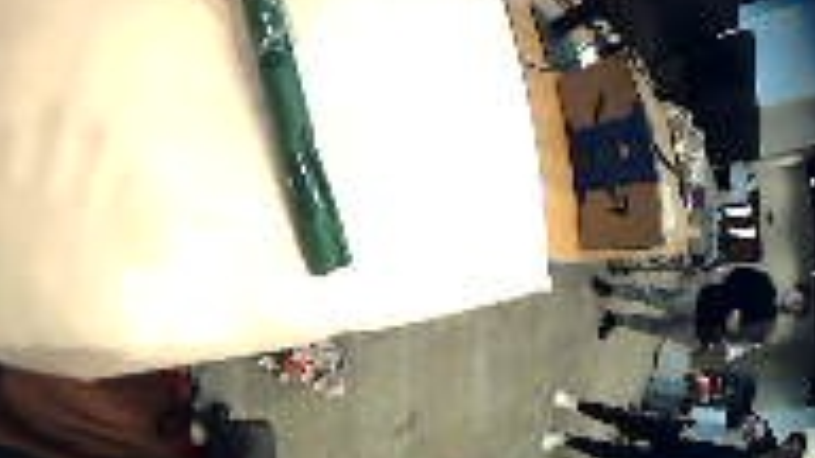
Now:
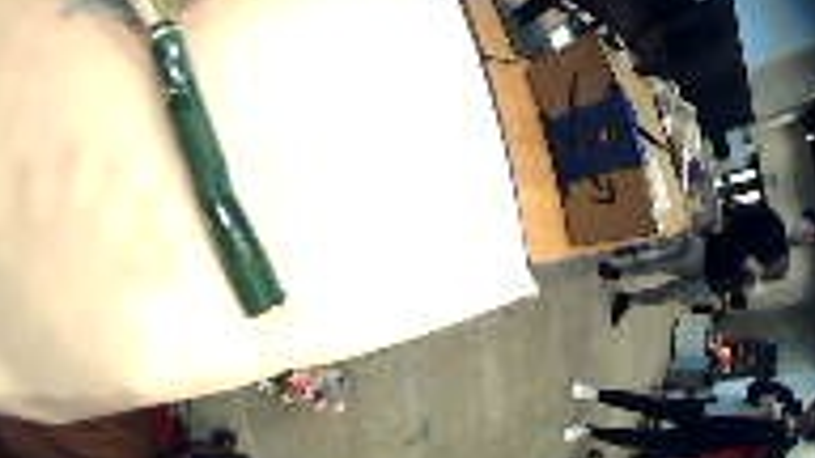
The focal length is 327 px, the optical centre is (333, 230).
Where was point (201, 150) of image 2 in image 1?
[291, 107]
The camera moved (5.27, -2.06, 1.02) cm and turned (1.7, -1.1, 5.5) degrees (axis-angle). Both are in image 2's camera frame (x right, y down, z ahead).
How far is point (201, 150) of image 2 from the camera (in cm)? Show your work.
Match in image 1: (291, 107)
Lens distortion: small
Corrected for the turn = (291, 107) rotated by (-1.7, 1.1, -5.5) degrees = (287, 122)
Shift in x = 287 − 201 = 86 px
Pixels from centre = 287 − 333 = -46 px
Depth = (focal length × move right − pixels from centre × move ahead) / shift = (327 × 5.27 − (-46) × 1.02) / 86 = (1723.29 − (-46.92)) / 86 = 1770.21 / 86 = 20.6 cm
